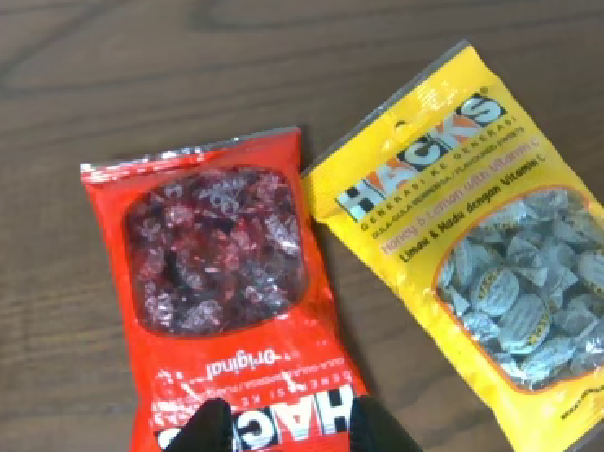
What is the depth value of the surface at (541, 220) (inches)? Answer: The surface at (541, 220) sits about 9.3 inches away.
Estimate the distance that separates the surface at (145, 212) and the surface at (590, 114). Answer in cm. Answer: Roughly 22.7 centimeters in a straight line.
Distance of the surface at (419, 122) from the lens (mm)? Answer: The surface at (419, 122) sits about 262 millimeters away.
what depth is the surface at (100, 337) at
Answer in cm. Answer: It's 25.9 centimeters away.
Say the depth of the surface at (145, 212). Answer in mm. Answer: It's roughly 246 millimeters from the lens.
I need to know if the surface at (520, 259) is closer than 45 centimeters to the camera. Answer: yep
